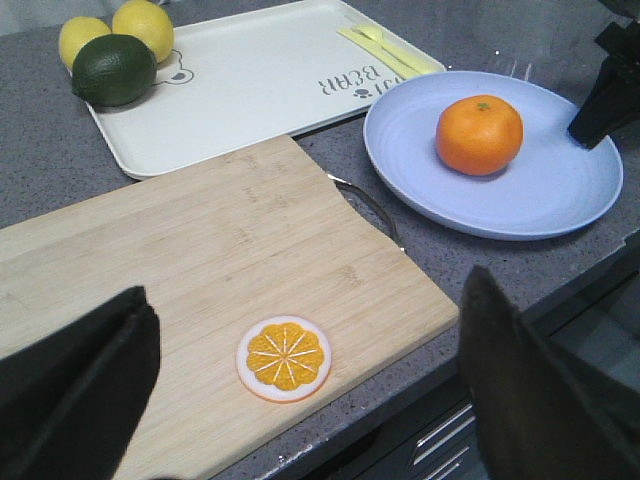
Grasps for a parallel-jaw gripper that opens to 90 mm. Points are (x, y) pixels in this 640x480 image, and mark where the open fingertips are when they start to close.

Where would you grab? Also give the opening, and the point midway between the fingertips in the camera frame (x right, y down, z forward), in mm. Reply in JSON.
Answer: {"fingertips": [[427, 126], [528, 150]], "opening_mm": 90, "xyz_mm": [141, -72, 446]}

